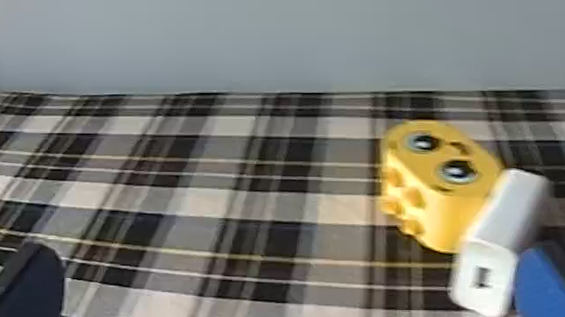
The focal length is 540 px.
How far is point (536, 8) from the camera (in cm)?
31.5
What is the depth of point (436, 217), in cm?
21.1
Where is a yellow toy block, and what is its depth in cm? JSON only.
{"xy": [438, 177], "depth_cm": 21.5}
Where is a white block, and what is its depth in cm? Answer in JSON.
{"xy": [503, 229], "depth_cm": 17.6}
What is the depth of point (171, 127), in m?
0.33
